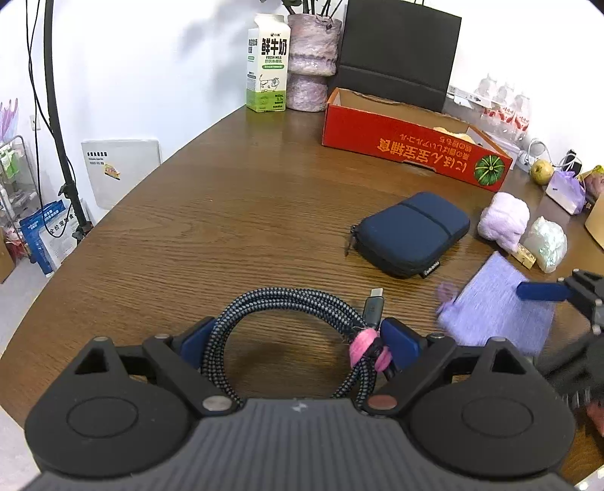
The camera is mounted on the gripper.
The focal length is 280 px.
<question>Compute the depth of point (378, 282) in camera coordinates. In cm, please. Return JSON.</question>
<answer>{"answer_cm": 21.2}</answer>
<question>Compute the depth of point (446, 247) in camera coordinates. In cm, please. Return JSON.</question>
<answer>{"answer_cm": 22.3}</answer>
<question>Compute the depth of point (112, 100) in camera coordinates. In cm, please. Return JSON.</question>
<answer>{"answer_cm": 70.8}</answer>
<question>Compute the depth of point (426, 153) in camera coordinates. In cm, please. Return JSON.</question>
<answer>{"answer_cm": 38.8}</answer>
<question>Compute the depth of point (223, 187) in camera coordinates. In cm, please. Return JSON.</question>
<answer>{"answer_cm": 29.9}</answer>
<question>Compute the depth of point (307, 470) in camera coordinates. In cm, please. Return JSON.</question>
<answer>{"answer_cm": 3.9}</answer>
